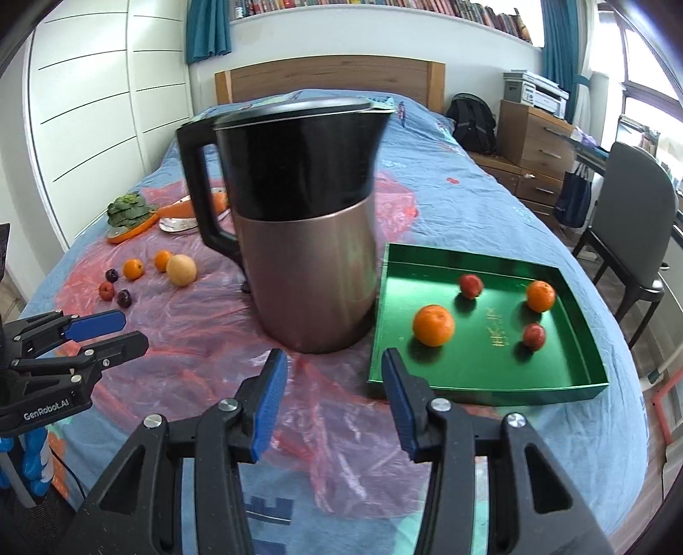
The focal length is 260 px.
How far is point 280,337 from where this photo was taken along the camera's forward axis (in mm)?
276

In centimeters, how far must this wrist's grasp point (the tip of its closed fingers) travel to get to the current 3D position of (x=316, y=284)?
10.1

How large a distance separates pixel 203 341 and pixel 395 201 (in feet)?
1.473

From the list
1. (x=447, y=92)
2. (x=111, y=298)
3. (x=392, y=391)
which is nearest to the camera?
(x=392, y=391)

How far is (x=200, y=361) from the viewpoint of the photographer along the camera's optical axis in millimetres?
259

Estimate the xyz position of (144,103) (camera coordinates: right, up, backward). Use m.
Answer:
(-1.138, 1.100, -0.975)

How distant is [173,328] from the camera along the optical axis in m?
0.296

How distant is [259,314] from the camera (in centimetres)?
28.7

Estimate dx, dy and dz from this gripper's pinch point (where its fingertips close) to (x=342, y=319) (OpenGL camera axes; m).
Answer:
(0.008, 0.004, -0.128)

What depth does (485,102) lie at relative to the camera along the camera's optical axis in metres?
1.223

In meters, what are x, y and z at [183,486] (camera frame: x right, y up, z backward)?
(-0.139, -0.185, -0.159)

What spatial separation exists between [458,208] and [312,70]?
149.3 centimetres

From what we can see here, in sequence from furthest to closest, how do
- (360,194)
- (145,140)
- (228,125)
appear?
(145,140) > (360,194) > (228,125)

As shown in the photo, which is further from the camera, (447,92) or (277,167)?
(447,92)

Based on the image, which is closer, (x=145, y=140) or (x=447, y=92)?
(x=145, y=140)

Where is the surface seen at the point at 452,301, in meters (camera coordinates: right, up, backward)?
(0.155, -0.020, -0.318)

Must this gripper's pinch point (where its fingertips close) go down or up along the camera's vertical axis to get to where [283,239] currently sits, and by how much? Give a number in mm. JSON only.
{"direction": "up", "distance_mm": 71}

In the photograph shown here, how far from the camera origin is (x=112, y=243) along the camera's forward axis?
482 millimetres

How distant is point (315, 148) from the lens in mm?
151

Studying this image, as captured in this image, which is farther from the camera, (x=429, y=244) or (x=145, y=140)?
(x=145, y=140)

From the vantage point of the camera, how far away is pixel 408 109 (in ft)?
3.607

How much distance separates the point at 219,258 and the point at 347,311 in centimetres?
24.4

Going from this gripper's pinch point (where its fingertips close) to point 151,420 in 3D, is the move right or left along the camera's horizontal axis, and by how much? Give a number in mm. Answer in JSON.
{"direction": "left", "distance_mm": 61}

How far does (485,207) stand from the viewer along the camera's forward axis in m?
0.532

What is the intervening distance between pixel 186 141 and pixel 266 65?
1.735 meters

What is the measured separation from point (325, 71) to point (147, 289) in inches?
66.07

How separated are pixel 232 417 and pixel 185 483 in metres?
0.199
